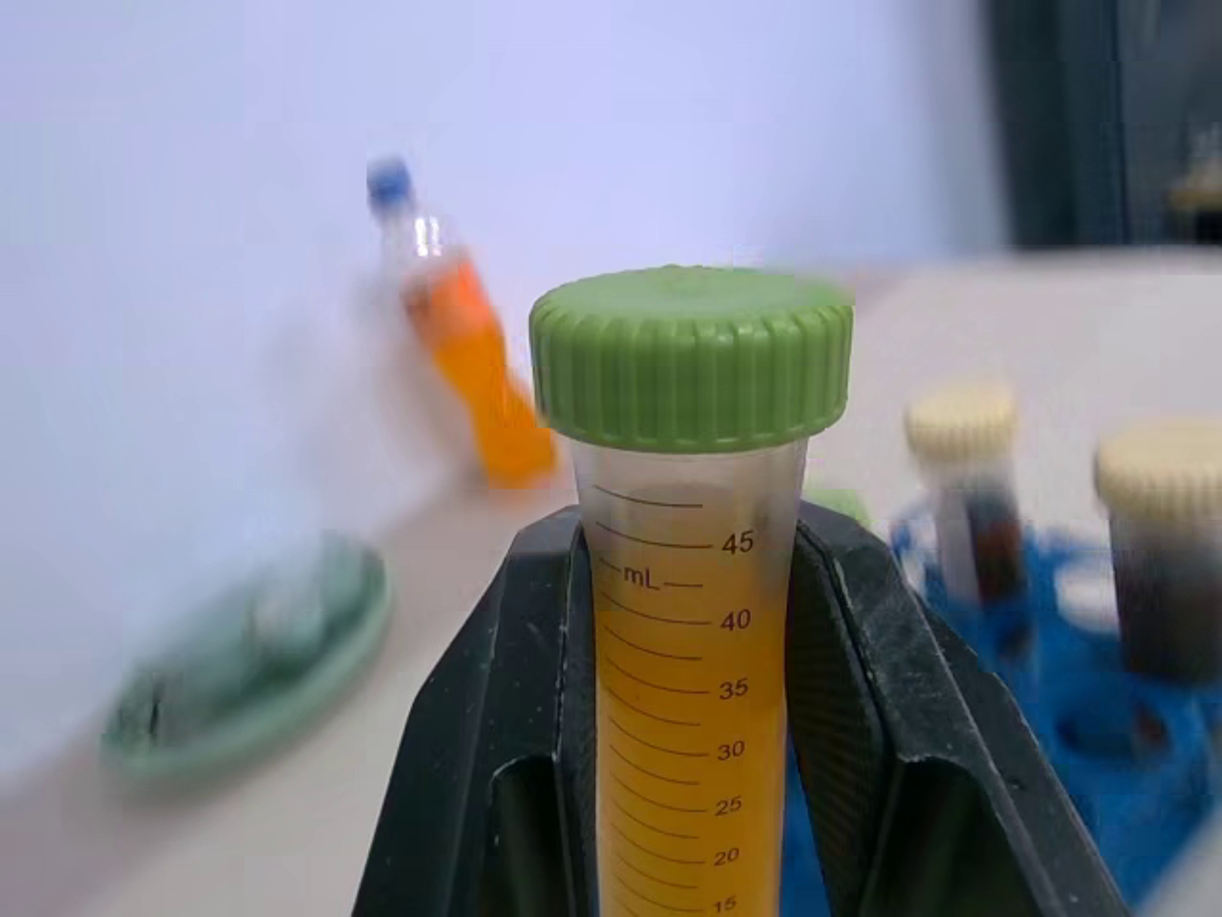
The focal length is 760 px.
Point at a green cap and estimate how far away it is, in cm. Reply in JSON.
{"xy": [690, 362], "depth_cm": 6.7}
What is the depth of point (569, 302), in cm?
7.6
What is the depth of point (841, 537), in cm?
8.2
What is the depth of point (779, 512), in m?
0.08
